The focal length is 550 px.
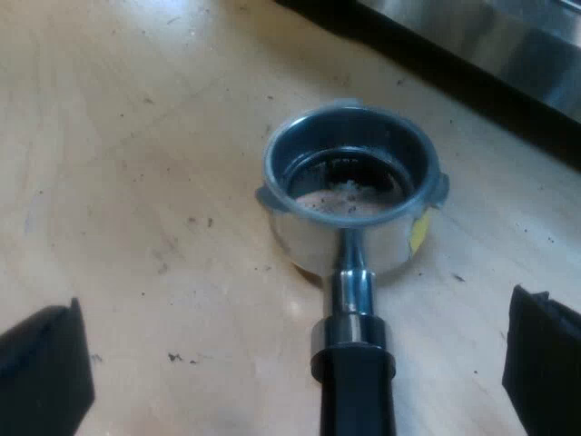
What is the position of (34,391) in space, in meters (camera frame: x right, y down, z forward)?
(-0.042, 0.026, 0.089)

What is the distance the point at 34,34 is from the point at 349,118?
0.618 feet

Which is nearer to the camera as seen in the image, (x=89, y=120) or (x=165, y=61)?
(x=89, y=120)

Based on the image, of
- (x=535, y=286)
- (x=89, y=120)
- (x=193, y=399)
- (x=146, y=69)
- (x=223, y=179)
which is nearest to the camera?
(x=193, y=399)

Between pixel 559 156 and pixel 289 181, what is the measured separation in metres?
0.121

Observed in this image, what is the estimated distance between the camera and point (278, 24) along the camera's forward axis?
29.6cm

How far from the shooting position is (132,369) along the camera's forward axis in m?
0.186

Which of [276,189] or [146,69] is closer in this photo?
[276,189]

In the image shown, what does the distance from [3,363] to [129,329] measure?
114mm

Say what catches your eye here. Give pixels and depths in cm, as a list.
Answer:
- grounds (349,202): 21.3 cm
- handle (354,381): 15.7 cm
- table (136,183): 23.3 cm

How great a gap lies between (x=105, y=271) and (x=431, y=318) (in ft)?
0.395

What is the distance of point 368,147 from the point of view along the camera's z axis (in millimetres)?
211

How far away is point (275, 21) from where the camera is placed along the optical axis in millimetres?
297

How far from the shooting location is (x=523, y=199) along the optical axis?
0.745 feet

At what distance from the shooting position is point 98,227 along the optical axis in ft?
0.722

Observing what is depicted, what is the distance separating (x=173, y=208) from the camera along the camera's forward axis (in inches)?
8.87

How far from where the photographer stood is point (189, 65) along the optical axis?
27.7cm

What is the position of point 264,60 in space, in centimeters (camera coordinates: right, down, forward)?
(-1.7, -8.4, 27.9)
